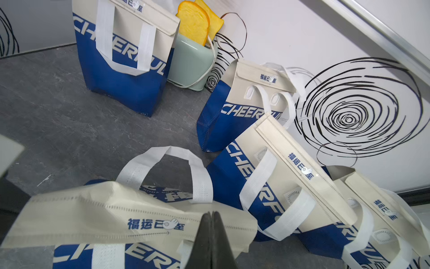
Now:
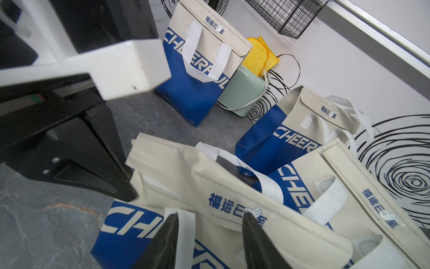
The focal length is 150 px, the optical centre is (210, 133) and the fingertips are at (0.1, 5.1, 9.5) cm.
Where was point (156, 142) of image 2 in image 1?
[49, 201]
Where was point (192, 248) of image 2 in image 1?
[122, 263]
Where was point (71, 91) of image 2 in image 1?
out of view
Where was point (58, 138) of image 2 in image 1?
out of view
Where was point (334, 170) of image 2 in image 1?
[266, 142]
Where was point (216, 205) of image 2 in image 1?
[135, 227]
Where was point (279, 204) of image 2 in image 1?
[191, 212]
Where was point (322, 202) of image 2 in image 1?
[256, 173]
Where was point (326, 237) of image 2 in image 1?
[234, 225]
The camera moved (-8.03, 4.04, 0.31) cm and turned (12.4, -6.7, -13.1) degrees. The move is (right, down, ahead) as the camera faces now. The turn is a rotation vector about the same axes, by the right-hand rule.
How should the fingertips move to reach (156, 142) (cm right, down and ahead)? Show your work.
In image 1: (49, 201)
Lens distortion: small
Corrected for the turn = (49, 201) rotated by (-12.4, 6.7, 13.1) degrees = (56, 196)
Parallax in x = 56 - 156 = -100 px
Pixels from centre = 56 - 210 = -154 px
Depth = (focal length * move right - pixels from centre * move ahead) / parallax = (150 * (-8.03) - (-154) * 0.31) / (-100) = (-1204.5 - (-47.74)) / (-100) = -1156.76 / (-100) = 11.6 cm
Right of the camera = (x - centre x) * depth / focal length = (156 - 210) * 11.6 / 150 = -4.2 cm
Down from the camera = (y - centre y) * depth / focal length = (142 - 133) * 11.6 / 150 = 0.7 cm
Offset = (right, down, depth) - fingertips = (-4.2, 0.7, 11.6) - (0.1, 5.1, 9.5) = (-4.3, -4.4, 2.1) cm
Between the fingers? no
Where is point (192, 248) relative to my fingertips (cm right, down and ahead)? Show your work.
In image 1: (122, 263)
Lens distortion: small
Corrected for the turn = (122, 263) rotated by (-12.4, 6.7, 13.1) degrees = (94, 291)
Parallax in x = 94 - 192 = -98 px
Pixels from centre = 94 - 210 = -116 px
Depth = (focal length * move right - pixels from centre * move ahead) / parallax = (150 * (-8.03) - (-116) * 0.31) / (-98) = (-1204.5 - (-35.96)) / (-98) = -1168.54 / (-98) = 11.9 cm
Right of the camera ≈ -1.5 cm
Down from the camera ≈ 8.5 cm
Offset = (right, down, depth) - fingertips = (-1.5, 8.5, 11.9) - (0.1, 5.1, 9.5) = (-1.6, 3.4, 2.4) cm
Between the fingers? no
